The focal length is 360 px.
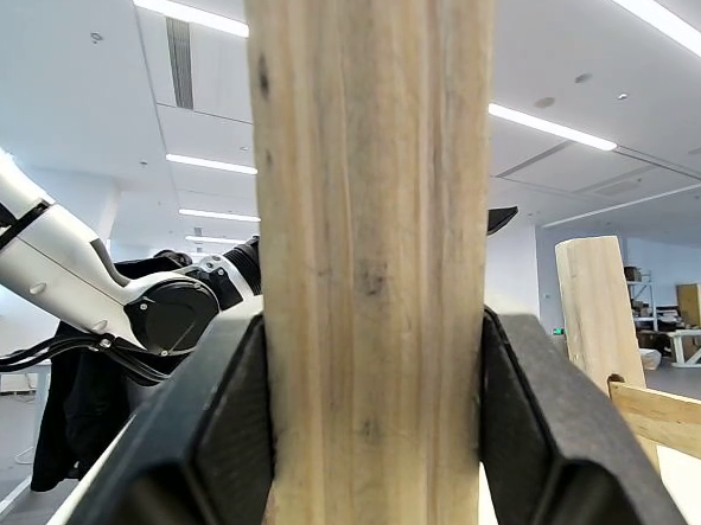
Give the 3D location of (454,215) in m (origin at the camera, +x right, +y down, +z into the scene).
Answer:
(0.021, -0.009, 0.071)

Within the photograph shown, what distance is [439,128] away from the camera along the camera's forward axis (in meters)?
0.07

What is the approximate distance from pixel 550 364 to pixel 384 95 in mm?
58

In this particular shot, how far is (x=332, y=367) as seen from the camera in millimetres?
73

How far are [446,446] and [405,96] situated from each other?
0.07 metres

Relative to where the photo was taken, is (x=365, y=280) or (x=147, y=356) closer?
(x=365, y=280)

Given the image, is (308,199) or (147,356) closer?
(308,199)

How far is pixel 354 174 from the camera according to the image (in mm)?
71

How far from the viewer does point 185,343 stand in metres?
0.31

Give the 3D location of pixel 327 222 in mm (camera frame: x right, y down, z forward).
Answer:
(-4, -8, 71)

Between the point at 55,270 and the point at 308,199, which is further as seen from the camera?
the point at 55,270

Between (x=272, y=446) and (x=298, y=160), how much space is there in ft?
0.20

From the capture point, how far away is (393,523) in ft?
0.25

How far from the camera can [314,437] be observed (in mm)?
75

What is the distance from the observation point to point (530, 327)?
0.07 meters

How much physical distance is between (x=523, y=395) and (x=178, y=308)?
0.996ft

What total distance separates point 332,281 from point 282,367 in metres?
0.02

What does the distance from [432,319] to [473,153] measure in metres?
0.03

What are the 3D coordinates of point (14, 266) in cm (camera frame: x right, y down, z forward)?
(-24.8, 0.3, 28.0)

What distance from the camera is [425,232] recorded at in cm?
7.1

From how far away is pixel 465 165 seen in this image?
0.07 metres
